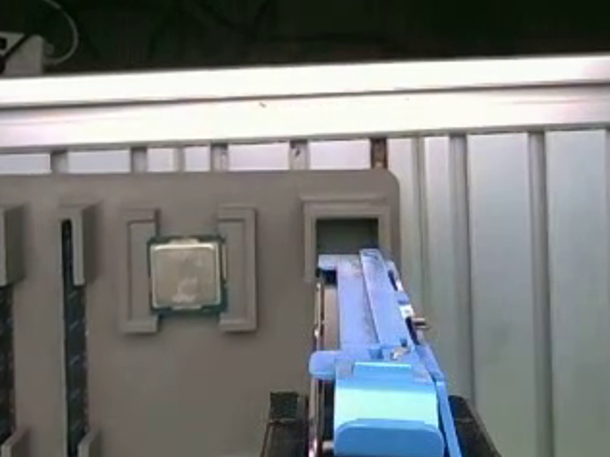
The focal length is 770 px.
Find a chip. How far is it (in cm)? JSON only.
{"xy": [182, 274], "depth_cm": 36.3}
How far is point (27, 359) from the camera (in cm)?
37.2
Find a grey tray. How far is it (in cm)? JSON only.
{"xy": [180, 434], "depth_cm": 37.8}
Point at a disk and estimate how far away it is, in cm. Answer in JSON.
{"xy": [375, 365], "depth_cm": 14.7}
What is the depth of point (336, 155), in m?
0.384
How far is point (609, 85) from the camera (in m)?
0.387
